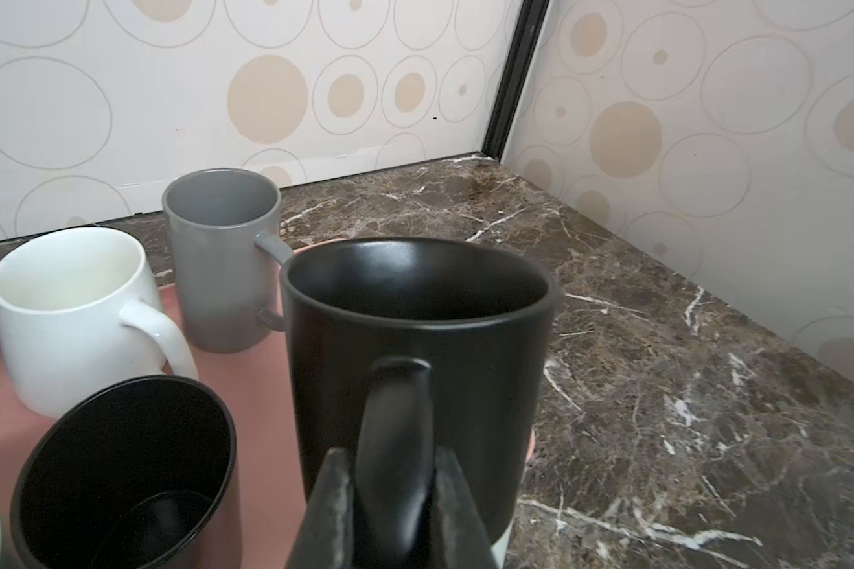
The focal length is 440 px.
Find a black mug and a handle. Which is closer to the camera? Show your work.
Black mug: at (127, 503), depth ≈ 23.3 cm
Handle: at (140, 316), depth ≈ 26.4 cm
Depths: 23.3 < 26.4
Closer: black mug
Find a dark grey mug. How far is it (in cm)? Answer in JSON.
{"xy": [221, 205], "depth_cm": 34.4}
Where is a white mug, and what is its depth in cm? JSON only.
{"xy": [87, 332], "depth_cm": 25.3}
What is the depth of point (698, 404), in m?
0.379
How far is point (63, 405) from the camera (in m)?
0.270
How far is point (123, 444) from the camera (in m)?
0.215
